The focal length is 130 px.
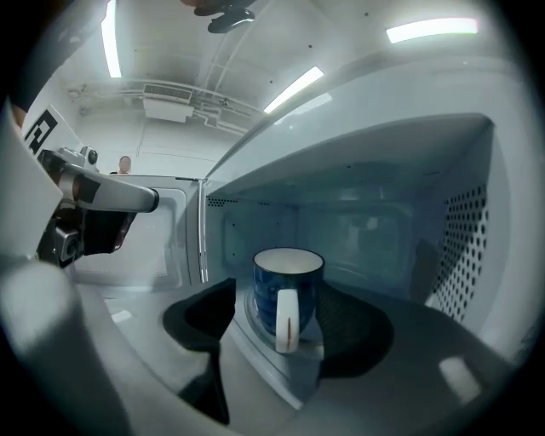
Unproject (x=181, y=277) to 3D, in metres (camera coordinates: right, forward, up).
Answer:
(-0.180, 0.208, -0.119)

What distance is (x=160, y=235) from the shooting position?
0.613 feet

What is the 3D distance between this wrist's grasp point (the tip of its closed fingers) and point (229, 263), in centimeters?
18.7

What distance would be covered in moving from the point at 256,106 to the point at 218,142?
54.87 inches

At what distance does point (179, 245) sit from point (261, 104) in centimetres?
384.5

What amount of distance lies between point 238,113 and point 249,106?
0.59 metres

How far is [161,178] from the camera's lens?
0.18 metres

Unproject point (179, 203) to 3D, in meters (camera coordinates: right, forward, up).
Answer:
(-0.167, 0.197, 0.024)

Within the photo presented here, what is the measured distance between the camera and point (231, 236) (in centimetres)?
26.2

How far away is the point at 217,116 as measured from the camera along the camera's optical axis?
215.6cm

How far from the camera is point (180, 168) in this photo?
7.728 feet

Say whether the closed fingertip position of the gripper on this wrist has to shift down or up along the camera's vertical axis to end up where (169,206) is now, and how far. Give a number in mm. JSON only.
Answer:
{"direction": "up", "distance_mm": 71}

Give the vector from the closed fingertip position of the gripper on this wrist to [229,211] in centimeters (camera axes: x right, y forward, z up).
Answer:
(-8.2, 14.7, 6.4)

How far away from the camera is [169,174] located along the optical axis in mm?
2228

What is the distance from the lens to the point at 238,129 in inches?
97.77

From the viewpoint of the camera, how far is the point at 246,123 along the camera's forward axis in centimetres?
282.7

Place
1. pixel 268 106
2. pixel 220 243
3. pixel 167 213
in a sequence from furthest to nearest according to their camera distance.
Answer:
pixel 268 106
pixel 220 243
pixel 167 213

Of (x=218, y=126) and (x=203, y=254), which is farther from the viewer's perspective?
(x=218, y=126)

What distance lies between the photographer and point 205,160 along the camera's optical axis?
2664 mm

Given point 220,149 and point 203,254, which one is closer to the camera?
point 203,254

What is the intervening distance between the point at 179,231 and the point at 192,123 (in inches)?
140.29

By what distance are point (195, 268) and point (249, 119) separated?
3.67m

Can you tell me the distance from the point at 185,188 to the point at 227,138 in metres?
3.50

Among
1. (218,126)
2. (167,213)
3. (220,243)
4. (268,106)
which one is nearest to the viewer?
(167,213)

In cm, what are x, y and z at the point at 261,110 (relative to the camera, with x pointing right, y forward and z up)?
(-24.5, 211.6, 212.1)

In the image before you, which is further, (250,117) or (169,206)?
(250,117)
